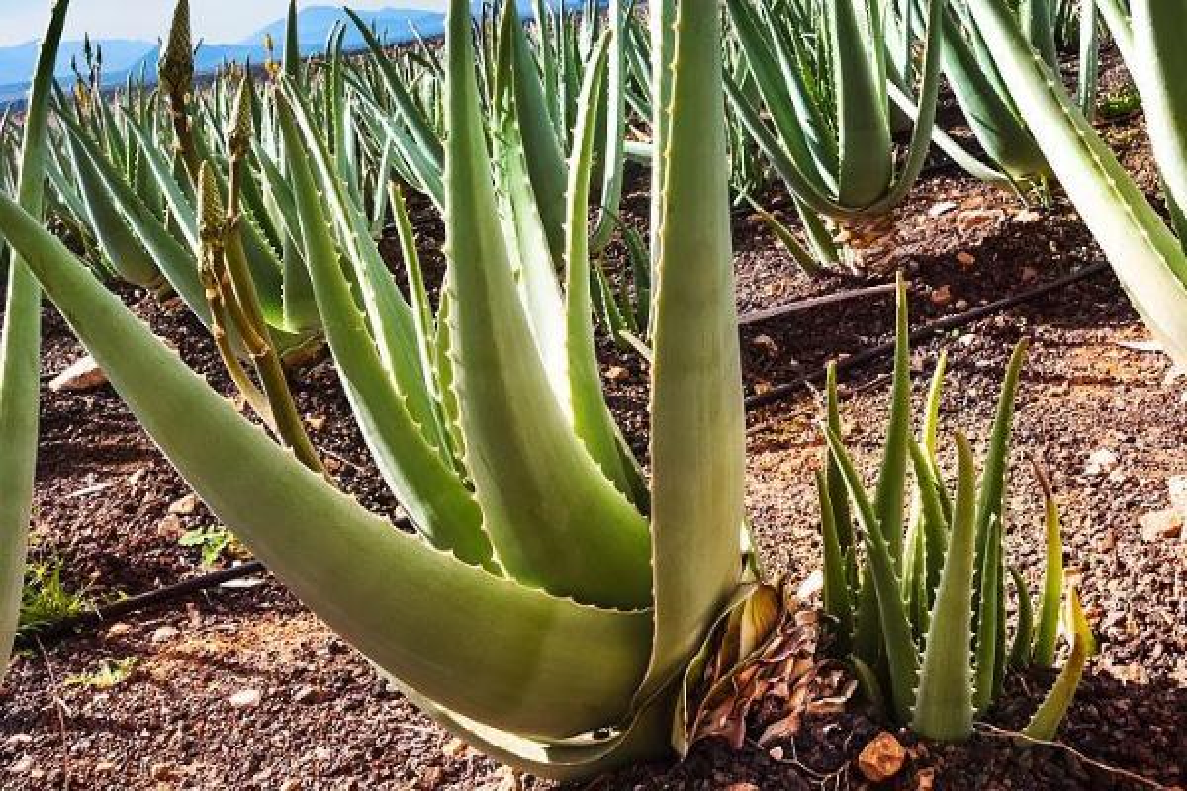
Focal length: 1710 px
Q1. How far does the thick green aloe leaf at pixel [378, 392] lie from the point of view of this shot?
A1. The thick green aloe leaf at pixel [378, 392] sits about 1.41 metres away.

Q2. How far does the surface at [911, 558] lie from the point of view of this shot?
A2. The surface at [911, 558] sits about 1.53 metres away.

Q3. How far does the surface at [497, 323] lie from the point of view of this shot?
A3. The surface at [497, 323] sits about 1.25 metres away.

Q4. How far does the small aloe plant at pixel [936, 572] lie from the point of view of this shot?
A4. The small aloe plant at pixel [936, 572] sits about 1.51 metres away.

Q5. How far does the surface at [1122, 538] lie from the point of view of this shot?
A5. The surface at [1122, 538] sits about 1.85 metres away.

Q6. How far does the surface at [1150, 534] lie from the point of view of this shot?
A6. The surface at [1150, 534] sits about 1.83 metres away.

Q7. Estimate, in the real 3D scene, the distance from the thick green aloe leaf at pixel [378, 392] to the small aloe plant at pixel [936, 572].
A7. About 0.52 metres apart.

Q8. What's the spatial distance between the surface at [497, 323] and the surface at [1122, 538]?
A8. It's about 0.90 metres.

